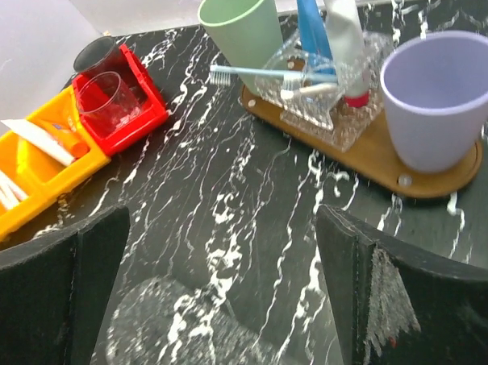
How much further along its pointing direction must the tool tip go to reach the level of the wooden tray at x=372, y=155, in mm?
139 millimetres ahead.
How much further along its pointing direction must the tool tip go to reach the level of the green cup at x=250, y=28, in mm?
247 millimetres ahead.
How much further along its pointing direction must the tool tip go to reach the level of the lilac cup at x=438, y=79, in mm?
143 millimetres ahead.
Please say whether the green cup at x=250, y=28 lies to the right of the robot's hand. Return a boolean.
True
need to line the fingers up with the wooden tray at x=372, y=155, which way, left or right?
Hmm, right.
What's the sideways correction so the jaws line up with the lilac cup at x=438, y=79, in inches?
7.0 inches right, roughly.
